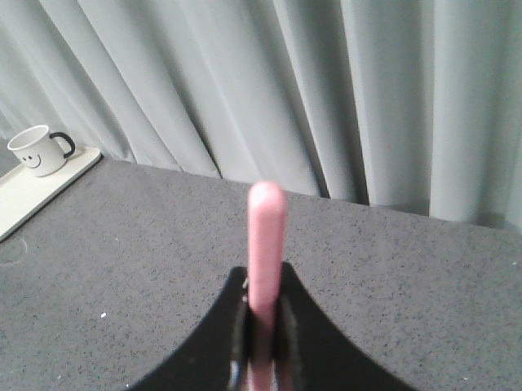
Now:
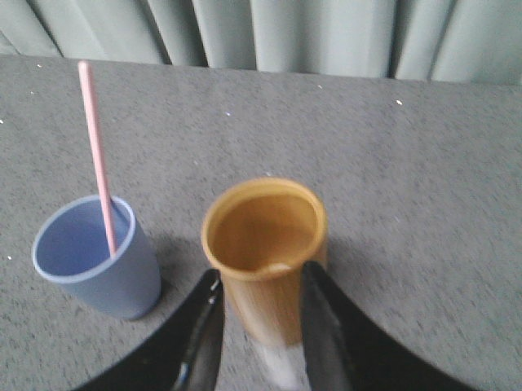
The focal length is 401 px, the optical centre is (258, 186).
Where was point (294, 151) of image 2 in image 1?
[498, 348]
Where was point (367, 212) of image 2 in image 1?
out of view
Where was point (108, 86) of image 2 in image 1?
hidden
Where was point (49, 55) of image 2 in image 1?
[209, 175]
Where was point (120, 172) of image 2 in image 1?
hidden
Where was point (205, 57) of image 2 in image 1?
[367, 192]
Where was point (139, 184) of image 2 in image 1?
hidden
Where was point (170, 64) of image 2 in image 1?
[329, 198]
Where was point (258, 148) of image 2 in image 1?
[447, 334]
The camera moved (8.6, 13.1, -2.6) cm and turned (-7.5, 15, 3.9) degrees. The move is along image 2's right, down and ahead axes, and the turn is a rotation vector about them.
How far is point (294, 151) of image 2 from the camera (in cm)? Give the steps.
Match in image 1: (498, 348)
Lens distortion: small
Without the rotation = (498, 348) rotated by (7.5, -15, -3.9) degrees = (373, 265)
Parallax in y = 265 − 151 = 114 px
Pixels from centre = 265 − 186 = 79 px
Depth = (focal length × move down − pixels from centre × move ahead) / parallax = (401 × 13.1 − 79 × (-2.6)) / 114 = (5253.1 − (-205.4)) / 114 = 5458.5 / 114 = 47.9 cm
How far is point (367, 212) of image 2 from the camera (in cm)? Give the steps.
Match in image 1: out of view, so can't triangulate
Estimated depth ≈ 41.3 cm
